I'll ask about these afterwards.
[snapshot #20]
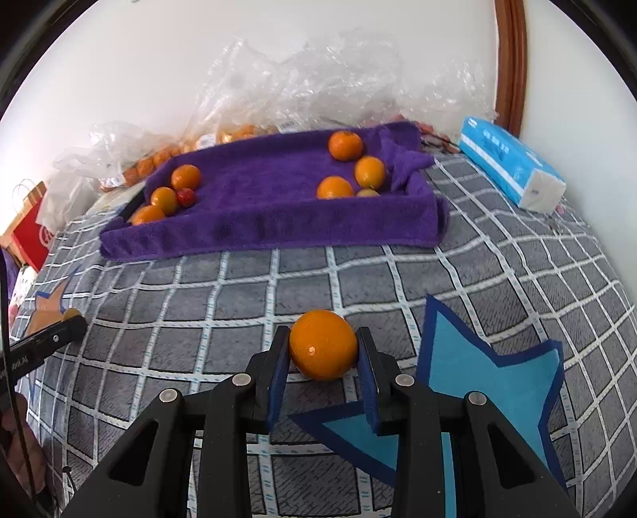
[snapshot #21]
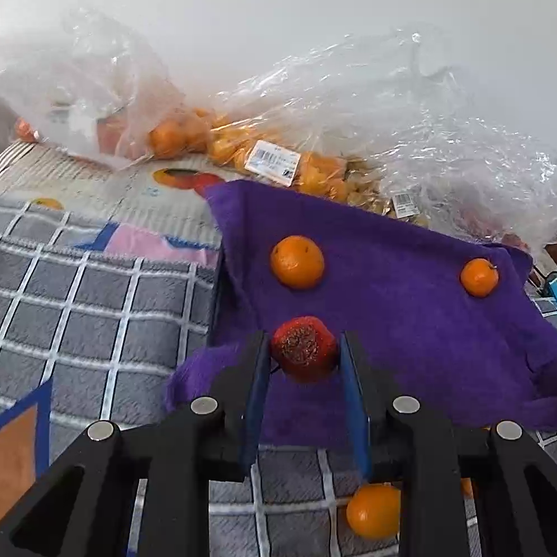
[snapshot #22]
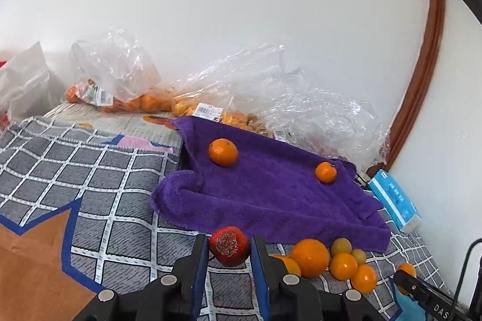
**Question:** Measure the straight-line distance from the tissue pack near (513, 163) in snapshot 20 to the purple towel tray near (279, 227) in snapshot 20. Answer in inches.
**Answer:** 10.4 inches or so.

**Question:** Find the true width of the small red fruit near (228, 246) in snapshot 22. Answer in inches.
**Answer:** That'd be about 0.9 inches.

